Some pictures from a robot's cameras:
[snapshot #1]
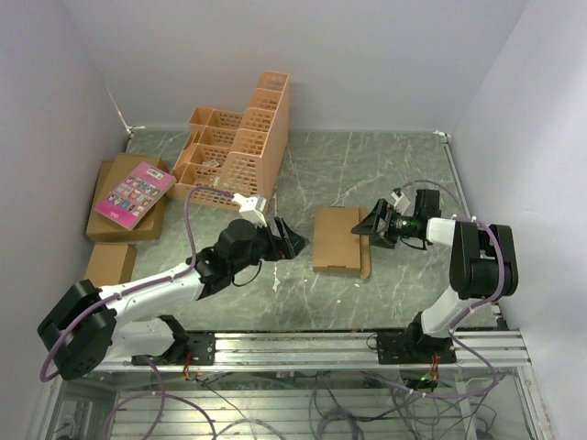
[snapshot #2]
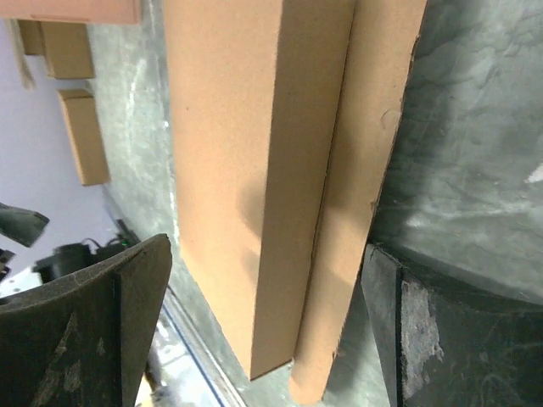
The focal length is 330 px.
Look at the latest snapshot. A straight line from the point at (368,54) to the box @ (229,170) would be 8 cm long.
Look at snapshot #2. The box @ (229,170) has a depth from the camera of 16 cm.
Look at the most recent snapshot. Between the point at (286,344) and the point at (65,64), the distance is 59 cm.
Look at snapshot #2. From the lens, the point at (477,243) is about 11 cm away.
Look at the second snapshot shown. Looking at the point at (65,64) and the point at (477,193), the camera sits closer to the point at (477,193).
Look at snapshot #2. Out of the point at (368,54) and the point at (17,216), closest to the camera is the point at (368,54).
